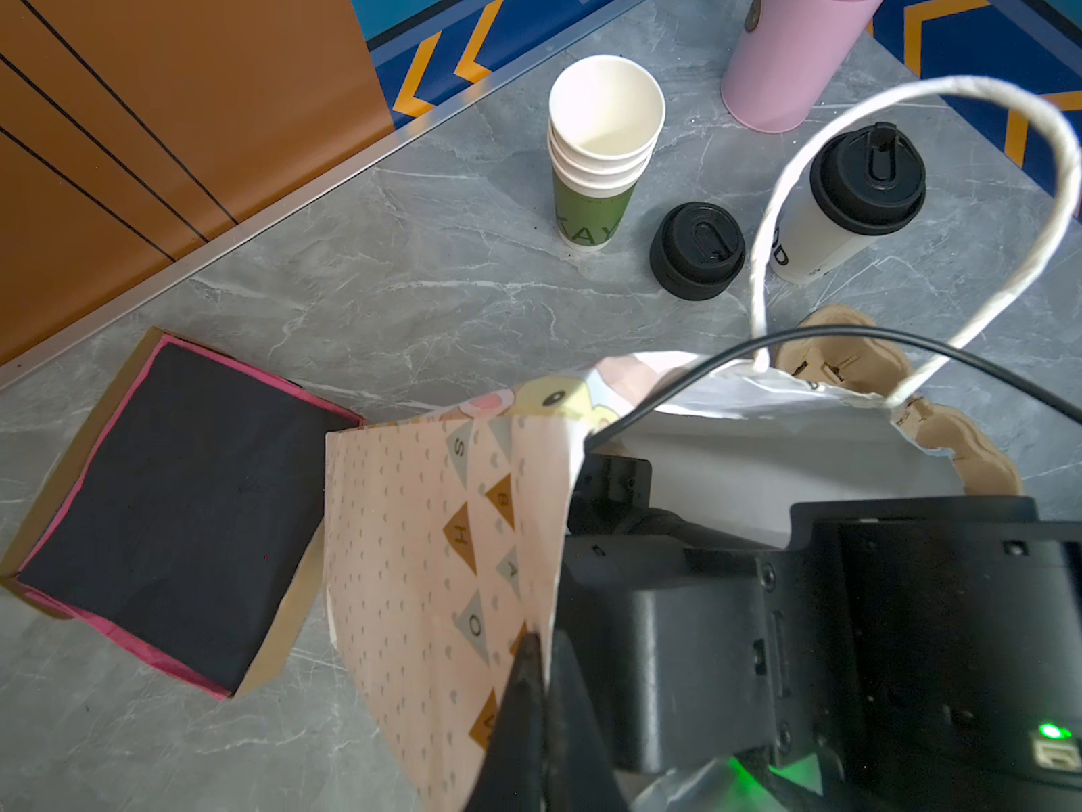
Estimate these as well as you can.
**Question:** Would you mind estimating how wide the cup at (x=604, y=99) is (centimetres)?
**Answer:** 7.8

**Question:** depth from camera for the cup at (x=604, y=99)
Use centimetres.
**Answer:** 36.2

